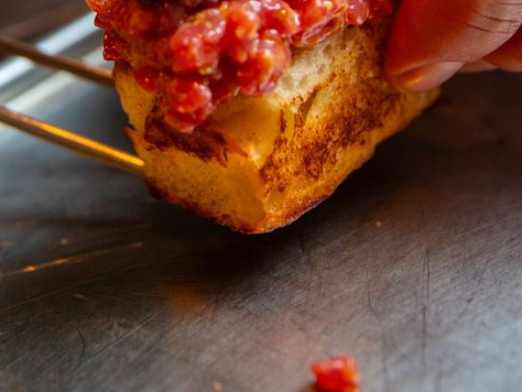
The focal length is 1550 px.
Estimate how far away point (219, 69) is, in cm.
23.8
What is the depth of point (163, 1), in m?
0.237
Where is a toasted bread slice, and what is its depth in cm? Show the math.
Pixel: (274, 133)
Endpoints: (147, 181), (437, 90)
Apparent span = √((437 - 147)² + (181 - 90)²) = 304 px
Real span ≈ 5.0 cm
Depth = focal length · real span / apparent span = 1550 · 5.0 / 304 = 25.5 cm
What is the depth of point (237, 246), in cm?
26.1
